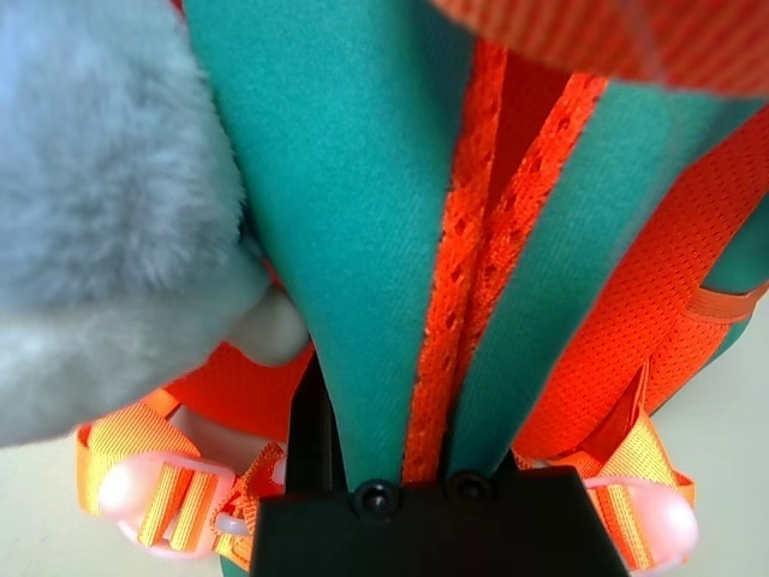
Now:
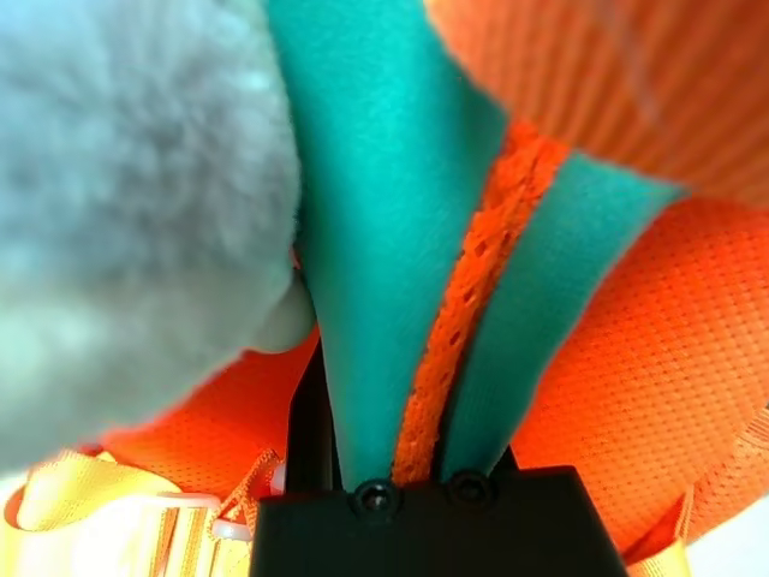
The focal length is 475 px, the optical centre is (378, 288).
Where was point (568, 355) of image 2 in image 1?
hidden
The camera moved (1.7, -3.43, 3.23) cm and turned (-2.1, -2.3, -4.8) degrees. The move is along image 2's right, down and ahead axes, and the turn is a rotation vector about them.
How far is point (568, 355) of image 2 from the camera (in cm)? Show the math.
Same point in image 1: hidden, so can't triangulate
Depth ≈ 12.5 cm
